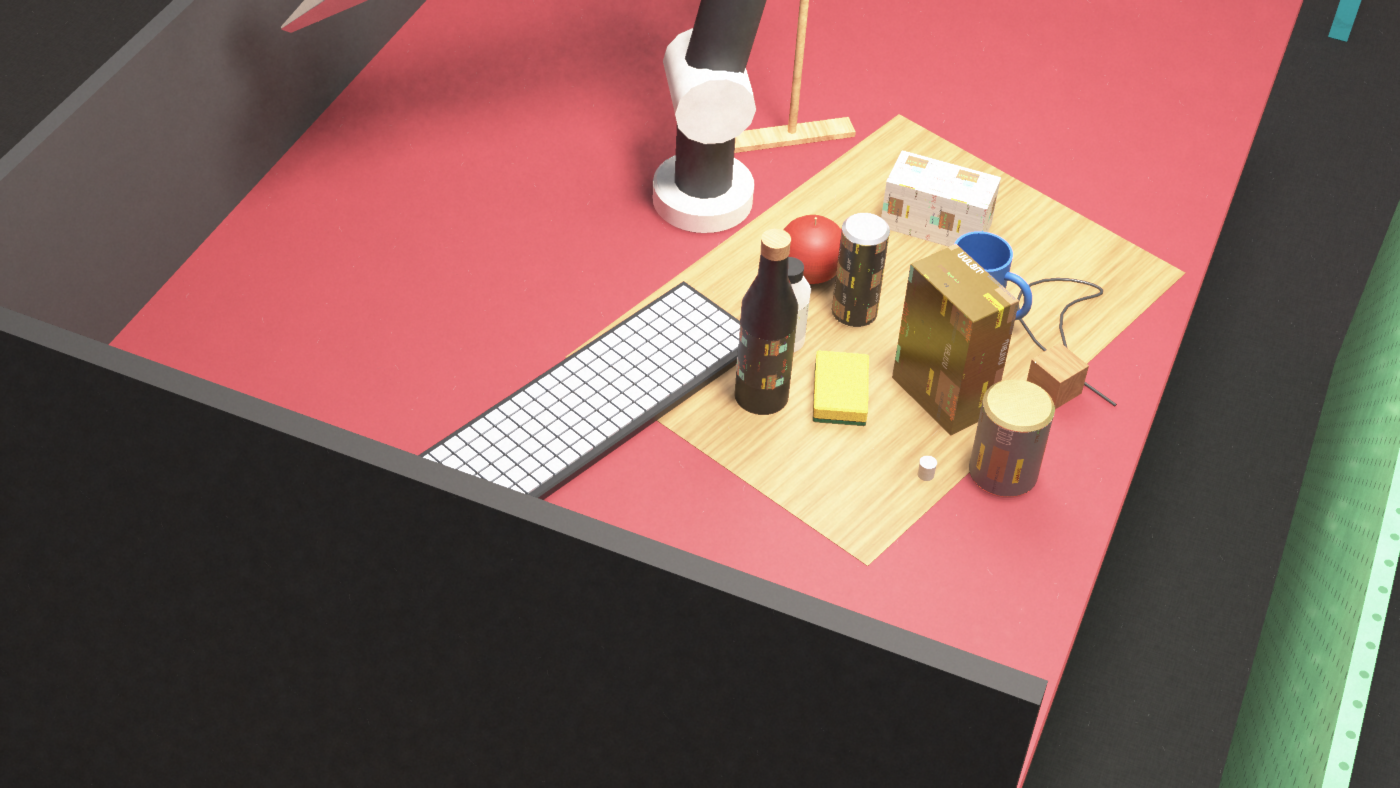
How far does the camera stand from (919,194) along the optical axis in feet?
7.416

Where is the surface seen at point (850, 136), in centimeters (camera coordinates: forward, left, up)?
(243.3, -19.1, 32.6)

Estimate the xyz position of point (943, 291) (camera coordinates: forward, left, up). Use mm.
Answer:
(1990, -252, 106)

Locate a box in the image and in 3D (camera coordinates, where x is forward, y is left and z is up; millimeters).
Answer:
(938,199), at (2255, -280, 228)

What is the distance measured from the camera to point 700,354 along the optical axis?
2.133 m

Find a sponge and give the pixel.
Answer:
(841,388)

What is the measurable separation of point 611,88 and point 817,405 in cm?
62.8

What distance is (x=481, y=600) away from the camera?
1.347m

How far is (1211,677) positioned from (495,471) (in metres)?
1.340

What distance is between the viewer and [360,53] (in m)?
2.474

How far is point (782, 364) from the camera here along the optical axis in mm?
2046

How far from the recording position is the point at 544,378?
6.881 feet

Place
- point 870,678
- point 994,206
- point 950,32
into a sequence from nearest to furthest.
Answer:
point 870,678
point 994,206
point 950,32

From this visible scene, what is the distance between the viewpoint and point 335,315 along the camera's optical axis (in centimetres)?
217.8

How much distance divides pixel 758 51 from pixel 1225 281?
128.3cm

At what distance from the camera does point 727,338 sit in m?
2.156

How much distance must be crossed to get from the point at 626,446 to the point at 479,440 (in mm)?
157

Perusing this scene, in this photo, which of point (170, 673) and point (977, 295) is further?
point (977, 295)

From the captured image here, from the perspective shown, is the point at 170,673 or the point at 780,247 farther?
the point at 780,247
